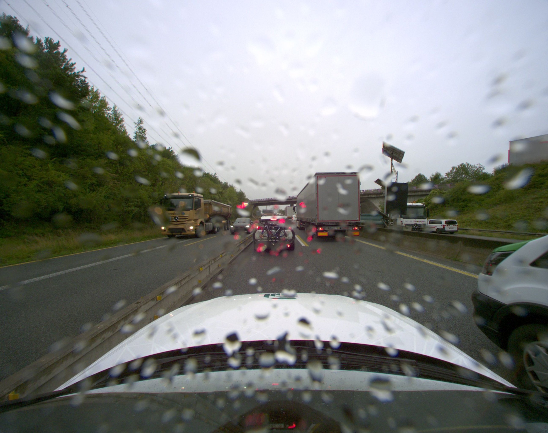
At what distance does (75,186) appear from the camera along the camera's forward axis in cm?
1227

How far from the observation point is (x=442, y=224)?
26334 mm

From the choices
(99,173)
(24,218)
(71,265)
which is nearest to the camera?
(71,265)

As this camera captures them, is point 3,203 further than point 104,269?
Yes

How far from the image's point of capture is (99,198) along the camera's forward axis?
1354 centimetres

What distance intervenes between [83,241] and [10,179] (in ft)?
13.6

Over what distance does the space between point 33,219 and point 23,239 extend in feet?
5.99

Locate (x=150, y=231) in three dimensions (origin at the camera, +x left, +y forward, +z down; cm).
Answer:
(1144, 1848, 141)

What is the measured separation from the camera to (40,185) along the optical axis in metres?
12.3

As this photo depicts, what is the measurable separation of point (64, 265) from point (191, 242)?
20.0ft

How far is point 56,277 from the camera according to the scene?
5307 mm

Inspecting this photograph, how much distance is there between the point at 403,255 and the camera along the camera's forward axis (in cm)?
767

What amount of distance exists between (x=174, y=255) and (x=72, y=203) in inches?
368

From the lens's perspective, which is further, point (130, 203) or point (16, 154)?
point (130, 203)

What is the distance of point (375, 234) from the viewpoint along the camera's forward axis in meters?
13.1

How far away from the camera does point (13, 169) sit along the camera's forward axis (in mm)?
10534

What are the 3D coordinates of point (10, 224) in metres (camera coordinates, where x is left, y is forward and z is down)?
(13.07, 10.03, 0.47)

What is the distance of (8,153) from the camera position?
36.9 ft

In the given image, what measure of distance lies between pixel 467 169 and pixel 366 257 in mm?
68207

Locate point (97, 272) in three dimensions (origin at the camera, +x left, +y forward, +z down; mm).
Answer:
(5012, 5711, 1570)

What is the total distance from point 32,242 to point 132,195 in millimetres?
8275

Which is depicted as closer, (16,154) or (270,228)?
(270,228)

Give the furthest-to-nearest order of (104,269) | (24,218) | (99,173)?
1. (99,173)
2. (24,218)
3. (104,269)
